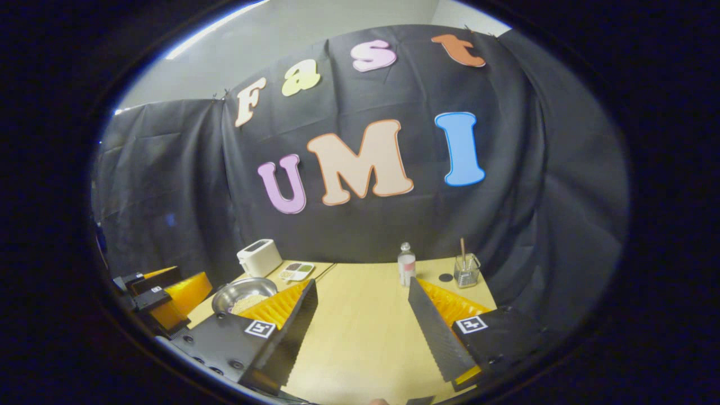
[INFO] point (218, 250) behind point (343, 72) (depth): 32.3 centimeters
